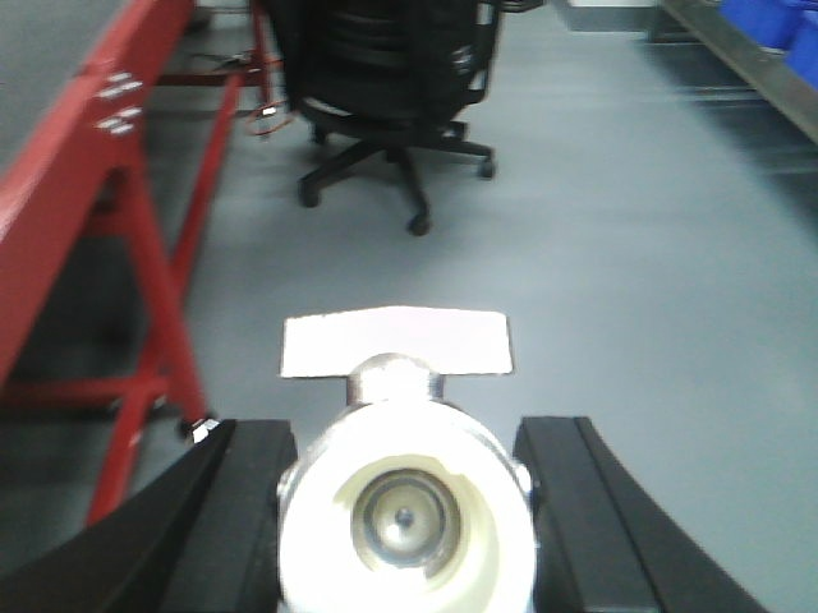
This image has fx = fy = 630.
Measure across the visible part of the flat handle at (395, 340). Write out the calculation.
Real size ≈ 5.3 cm
Edges: (282, 343), (508, 339)
Apparent size = √((508 - 282)² + (343 - 339)²) = 226 px
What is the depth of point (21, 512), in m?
1.133
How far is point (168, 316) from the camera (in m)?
1.055
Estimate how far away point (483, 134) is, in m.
2.160
